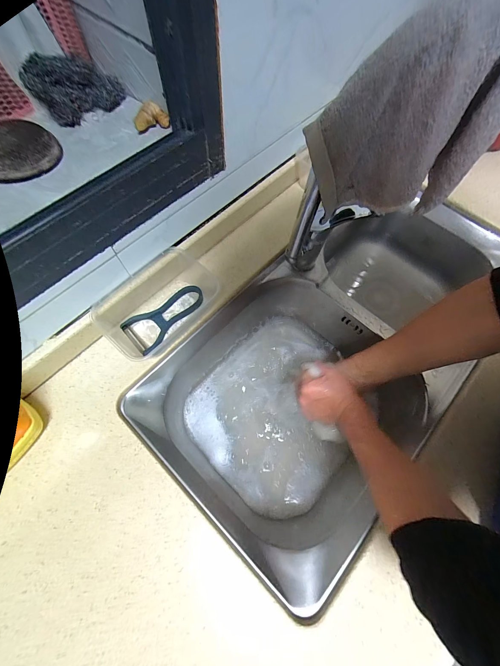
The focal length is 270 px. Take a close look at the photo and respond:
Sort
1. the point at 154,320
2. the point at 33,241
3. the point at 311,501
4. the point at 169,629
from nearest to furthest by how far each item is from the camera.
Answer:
the point at 33,241, the point at 169,629, the point at 154,320, the point at 311,501

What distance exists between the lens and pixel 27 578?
31.4 cm

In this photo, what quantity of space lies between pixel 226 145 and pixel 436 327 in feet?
1.21

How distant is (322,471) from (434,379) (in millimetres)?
262

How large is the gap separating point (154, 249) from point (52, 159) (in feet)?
0.53

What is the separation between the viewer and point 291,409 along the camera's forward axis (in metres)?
0.49

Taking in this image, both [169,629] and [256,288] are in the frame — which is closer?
[169,629]

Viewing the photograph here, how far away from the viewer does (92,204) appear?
28.5cm

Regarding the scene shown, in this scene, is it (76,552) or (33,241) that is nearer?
(33,241)

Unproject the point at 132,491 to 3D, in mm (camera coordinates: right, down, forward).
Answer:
(-152, 205, 349)

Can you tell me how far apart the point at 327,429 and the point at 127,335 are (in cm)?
36.1

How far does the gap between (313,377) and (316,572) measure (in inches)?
9.93

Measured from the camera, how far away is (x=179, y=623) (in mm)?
305

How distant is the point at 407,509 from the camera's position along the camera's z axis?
33.3cm

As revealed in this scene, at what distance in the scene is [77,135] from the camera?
1.257 feet

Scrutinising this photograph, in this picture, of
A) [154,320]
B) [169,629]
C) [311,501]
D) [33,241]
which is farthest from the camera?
[311,501]

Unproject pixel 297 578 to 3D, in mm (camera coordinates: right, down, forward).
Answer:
(60, 310, 344)

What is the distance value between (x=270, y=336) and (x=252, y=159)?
347 millimetres

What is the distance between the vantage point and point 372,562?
1.082 ft

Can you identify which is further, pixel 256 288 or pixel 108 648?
pixel 256 288

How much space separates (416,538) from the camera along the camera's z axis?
25.4 cm

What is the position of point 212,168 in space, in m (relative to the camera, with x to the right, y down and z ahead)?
(-0.054, -0.232, 0.378)

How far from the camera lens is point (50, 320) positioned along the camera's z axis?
0.35 metres
